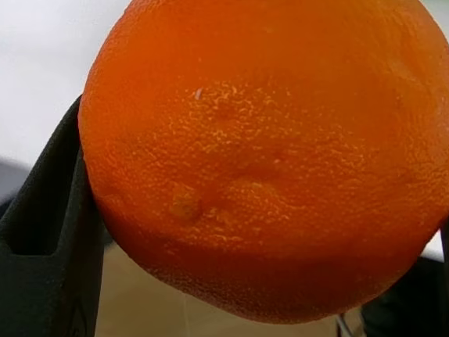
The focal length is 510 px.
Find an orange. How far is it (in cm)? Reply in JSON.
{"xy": [272, 127], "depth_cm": 6.9}
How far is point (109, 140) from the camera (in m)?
0.078
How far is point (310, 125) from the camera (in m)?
0.069
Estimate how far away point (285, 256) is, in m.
0.073
